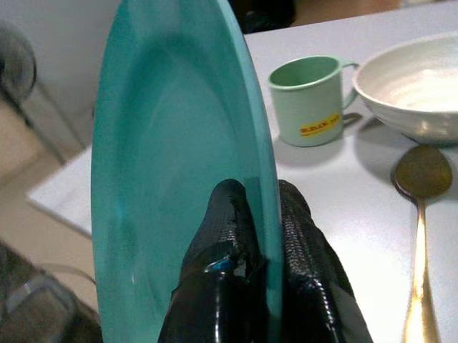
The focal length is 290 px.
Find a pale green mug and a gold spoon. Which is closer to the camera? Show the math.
Pale green mug: at (305, 85), depth ~ 31.8 cm
Gold spoon: at (422, 174), depth ~ 27.5 cm
Depths: 27.5 < 31.8
Closer to the camera: gold spoon
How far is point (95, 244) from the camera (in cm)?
20.8
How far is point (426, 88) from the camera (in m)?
0.342
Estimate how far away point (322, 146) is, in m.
0.356
